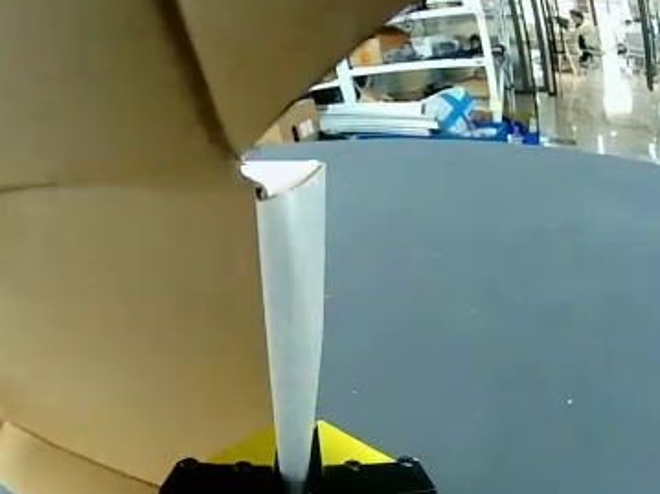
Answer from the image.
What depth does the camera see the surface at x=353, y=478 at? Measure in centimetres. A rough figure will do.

approx. 7 cm

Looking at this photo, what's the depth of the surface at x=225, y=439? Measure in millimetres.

approx. 115 mm

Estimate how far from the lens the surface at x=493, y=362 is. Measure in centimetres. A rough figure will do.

approx. 20 cm

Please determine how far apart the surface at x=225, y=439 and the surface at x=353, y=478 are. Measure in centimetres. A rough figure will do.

approx. 6 cm

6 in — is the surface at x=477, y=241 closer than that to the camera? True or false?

false

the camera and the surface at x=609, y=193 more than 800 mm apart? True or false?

false

